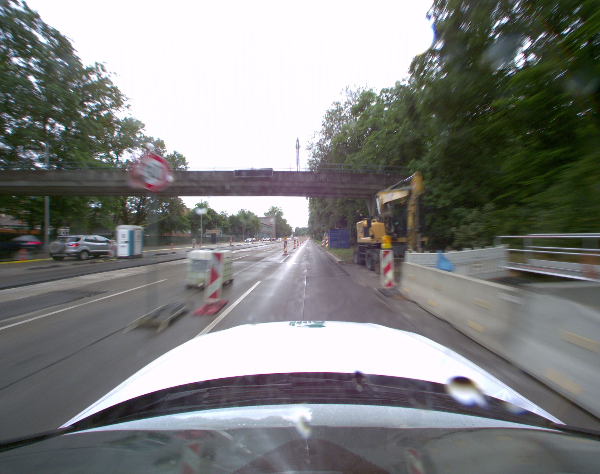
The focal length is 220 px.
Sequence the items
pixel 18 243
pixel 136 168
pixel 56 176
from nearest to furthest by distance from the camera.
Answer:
pixel 136 168 → pixel 18 243 → pixel 56 176

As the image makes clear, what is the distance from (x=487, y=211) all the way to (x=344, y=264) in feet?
24.1

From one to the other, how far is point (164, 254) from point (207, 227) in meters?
42.7

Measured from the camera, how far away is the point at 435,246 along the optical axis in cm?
1428

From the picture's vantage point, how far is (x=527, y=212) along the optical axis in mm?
8649

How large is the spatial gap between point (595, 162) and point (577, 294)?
276 inches

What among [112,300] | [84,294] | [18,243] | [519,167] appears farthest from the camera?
[18,243]

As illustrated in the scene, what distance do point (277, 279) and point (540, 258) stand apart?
9.01 m

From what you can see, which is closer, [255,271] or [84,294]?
[84,294]

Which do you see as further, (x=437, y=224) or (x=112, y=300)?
(x=437, y=224)

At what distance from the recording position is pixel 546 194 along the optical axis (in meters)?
8.04

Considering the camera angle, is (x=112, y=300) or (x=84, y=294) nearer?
(x=112, y=300)

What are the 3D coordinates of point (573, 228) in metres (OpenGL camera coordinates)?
(8.21, 0.21, -6.84)

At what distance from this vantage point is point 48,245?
12825mm

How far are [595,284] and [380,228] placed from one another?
7.65 meters

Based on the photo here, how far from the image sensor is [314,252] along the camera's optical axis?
75.9 feet

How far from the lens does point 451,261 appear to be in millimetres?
6658

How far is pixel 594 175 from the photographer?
655cm

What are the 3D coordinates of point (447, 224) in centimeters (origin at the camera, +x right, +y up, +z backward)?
(796, 61, -1250)

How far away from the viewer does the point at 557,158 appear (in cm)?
865

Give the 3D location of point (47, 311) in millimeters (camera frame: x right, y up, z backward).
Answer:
(-5396, -1568, -4714)

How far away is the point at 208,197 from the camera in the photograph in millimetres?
18286

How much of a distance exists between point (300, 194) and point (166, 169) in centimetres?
1374
